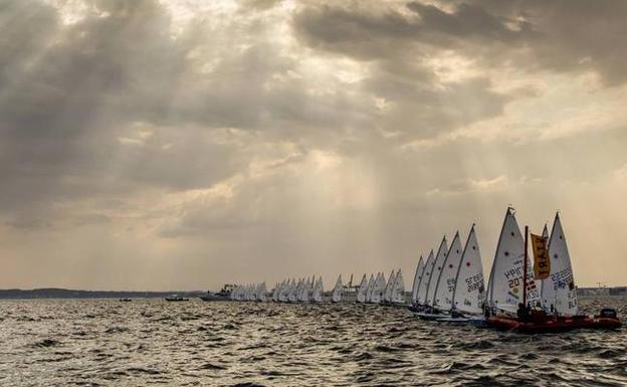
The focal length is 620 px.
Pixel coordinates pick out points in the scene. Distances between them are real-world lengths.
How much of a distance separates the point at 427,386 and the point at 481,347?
17.8m

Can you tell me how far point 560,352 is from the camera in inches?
1561

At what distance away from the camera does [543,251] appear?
5550 centimetres

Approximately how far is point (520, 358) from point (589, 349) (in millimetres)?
7089

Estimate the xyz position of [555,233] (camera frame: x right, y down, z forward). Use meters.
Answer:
(22.91, 3.81, 59.03)

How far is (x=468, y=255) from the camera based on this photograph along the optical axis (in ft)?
214

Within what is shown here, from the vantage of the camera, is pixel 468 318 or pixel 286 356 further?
pixel 468 318

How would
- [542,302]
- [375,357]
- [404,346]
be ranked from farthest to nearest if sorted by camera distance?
[542,302]
[404,346]
[375,357]

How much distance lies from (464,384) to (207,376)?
1274 cm

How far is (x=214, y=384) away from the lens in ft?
94.6

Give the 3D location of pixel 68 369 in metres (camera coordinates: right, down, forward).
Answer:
(-13.66, 9.81, 34.75)

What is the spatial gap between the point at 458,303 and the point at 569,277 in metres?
12.2

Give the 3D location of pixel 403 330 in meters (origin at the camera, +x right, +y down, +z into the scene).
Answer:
(9.29, 14.12, 64.31)

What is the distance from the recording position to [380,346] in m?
45.1

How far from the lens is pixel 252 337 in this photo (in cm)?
5934

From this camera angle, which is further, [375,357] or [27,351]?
[27,351]

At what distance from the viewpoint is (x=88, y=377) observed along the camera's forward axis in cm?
3141

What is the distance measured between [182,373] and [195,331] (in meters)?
37.7

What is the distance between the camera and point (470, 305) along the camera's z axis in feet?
215

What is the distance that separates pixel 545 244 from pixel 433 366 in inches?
1042

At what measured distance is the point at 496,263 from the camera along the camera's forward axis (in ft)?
185

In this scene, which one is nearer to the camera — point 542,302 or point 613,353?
point 613,353

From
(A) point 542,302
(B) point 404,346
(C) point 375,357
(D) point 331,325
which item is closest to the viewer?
(C) point 375,357
